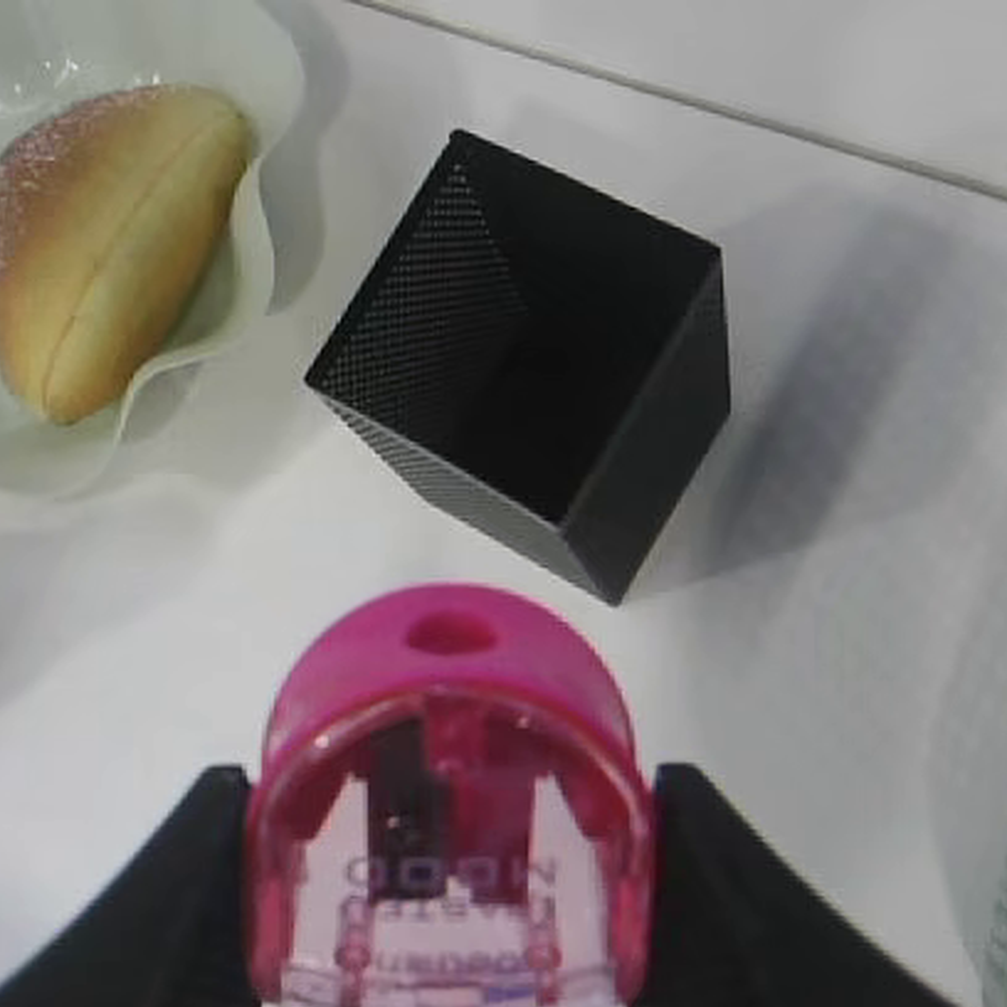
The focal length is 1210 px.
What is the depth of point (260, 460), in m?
0.402
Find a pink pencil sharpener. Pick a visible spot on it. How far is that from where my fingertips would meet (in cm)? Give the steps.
Where the fingertips would meet: pixel (442, 799), depth ~ 12.1 cm
Pink pencil sharpener: pixel (452, 808), depth ~ 10.2 cm
Forward = object depth - fingertip depth = 10.2 - 12.1 = -1.9 cm
Right of the fingertips ~ 0.1 cm
Down from the fingertips ~ -0.3 cm
Straight-line distance = sqrt(forward**2 + right**2 + down**2) = sqrt((-1.9)**2 + 0.1**2 + (-0.3)**2) = 1.9 cm
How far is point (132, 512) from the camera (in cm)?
41.0
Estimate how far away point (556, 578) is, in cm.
37.0
